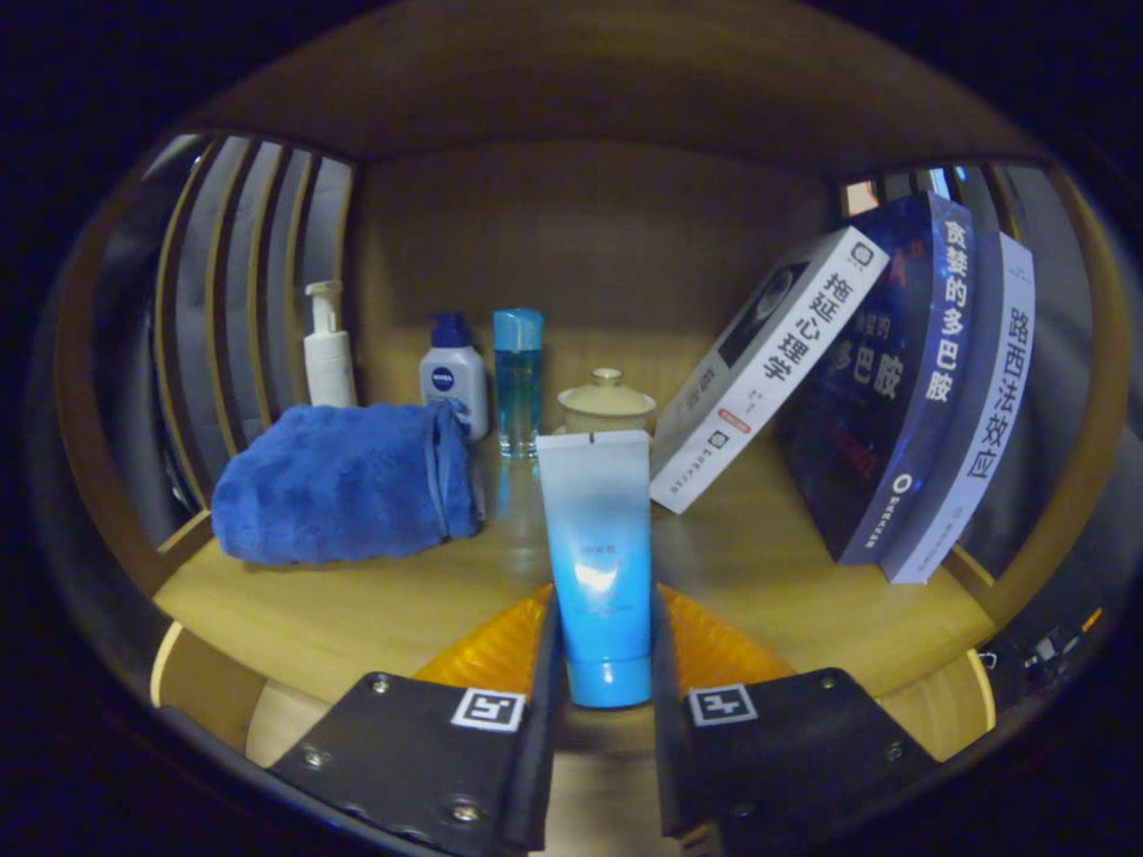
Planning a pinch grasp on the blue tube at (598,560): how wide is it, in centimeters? 3.2 centimeters
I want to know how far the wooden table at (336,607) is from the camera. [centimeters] 15.1 centimeters
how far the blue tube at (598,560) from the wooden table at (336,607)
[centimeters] 15.4 centimeters
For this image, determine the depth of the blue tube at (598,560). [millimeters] 119 millimeters
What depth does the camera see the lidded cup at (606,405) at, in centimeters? 30.3 centimeters
